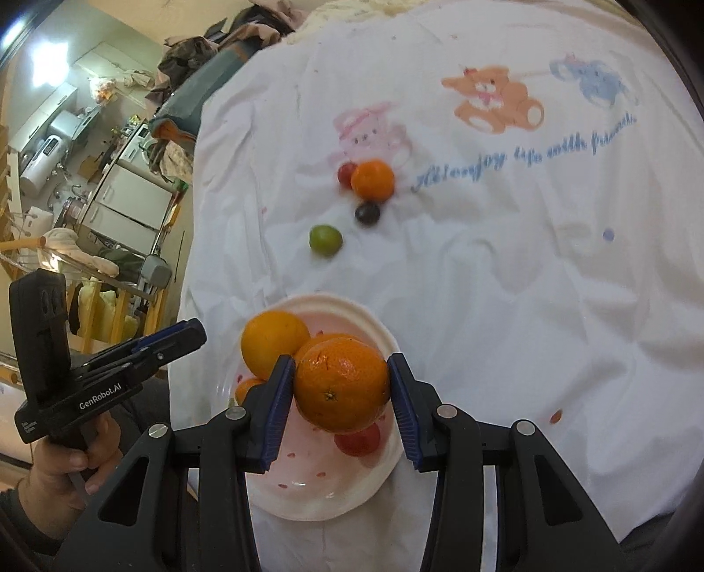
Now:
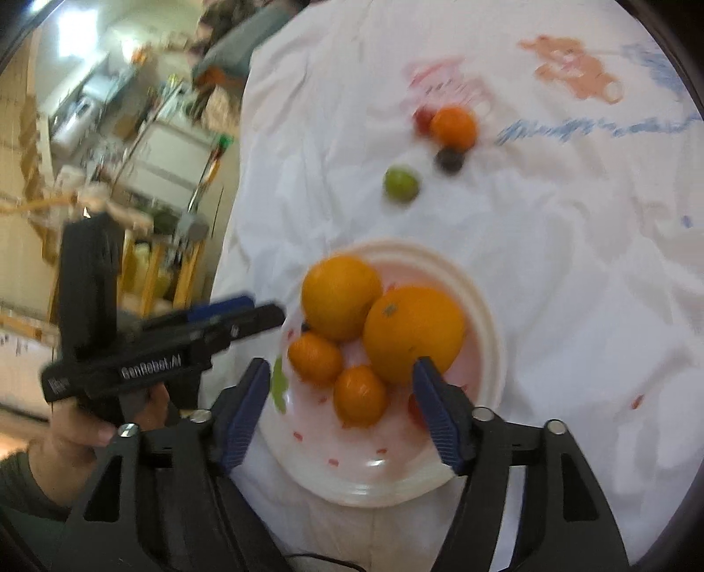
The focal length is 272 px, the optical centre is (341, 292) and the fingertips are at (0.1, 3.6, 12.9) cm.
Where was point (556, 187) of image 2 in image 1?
[466, 227]
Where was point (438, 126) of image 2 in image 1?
[356, 182]
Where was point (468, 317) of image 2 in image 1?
[382, 359]
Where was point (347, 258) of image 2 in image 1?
[276, 314]
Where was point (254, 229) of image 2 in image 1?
[205, 285]
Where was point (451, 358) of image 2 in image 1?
[372, 395]
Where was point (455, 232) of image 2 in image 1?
[371, 281]
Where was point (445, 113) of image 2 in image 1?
[364, 168]
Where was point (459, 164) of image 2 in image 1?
[377, 215]
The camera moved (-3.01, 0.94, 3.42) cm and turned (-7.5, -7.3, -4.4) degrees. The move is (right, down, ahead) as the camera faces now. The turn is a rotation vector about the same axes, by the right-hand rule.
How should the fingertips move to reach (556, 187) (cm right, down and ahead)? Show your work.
In image 1: (466, 227)
Lens distortion: too large to triangulate
Estimated depth ≈ 14.3 cm
Right of the camera ≈ 15.9 cm
Down from the camera ≈ -7.8 cm
From the fingertips = (right, down, depth) − fingertips = (15.9, -7.8, 14.3) − (0.1, 3.6, 12.9) = (15.8, -11.4, 1.4) cm
If I closed now, would that point be between the fingertips? no
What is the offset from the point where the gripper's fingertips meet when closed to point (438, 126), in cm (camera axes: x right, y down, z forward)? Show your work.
In image 1: (356, 182)
Lens distortion: too large to triangulate
Estimated depth ≈ 19.4 cm
Right of the camera ≈ 8.5 cm
Down from the camera ≈ -14.5 cm
From the fingertips = (right, down, depth) − fingertips = (8.5, -14.5, 19.4) − (0.1, 3.6, 12.9) = (8.4, -18.1, 6.5) cm
If I closed now, would that point be between the fingertips? no
